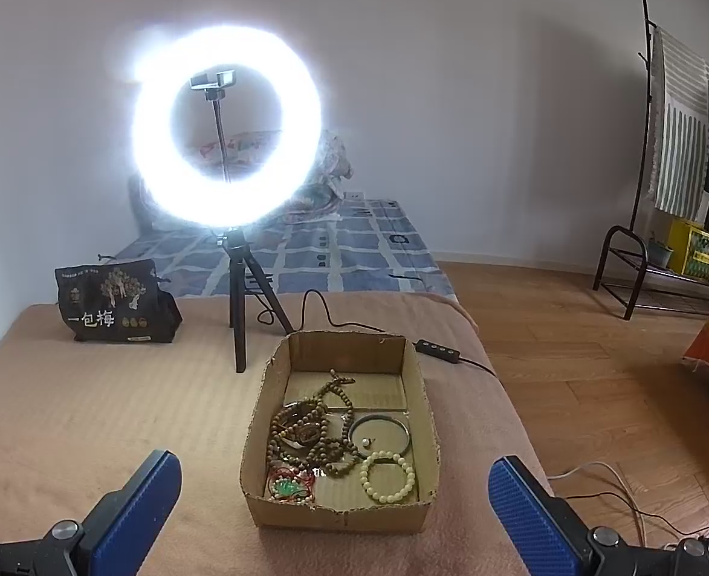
From the spot at column 384, row 449 to the shallow brown cardboard tray at column 342, row 457 it is 4.8 cm.
The shallow brown cardboard tray at column 342, row 457 sits 37.2 cm from the camera.
The estimated depth of the spot at column 268, row 231 from the camera is 119.9 cm.
The distance from the spot at column 601, row 225 to the spot at column 622, row 203 is 21.1 cm.
Between the spot at column 616, row 208 and the spot at column 364, row 349, the one lying at greater depth is the spot at column 616, row 208.
From the camera, the spot at column 601, row 225 is more distant than the spot at column 107, row 177 by 79.1 cm.
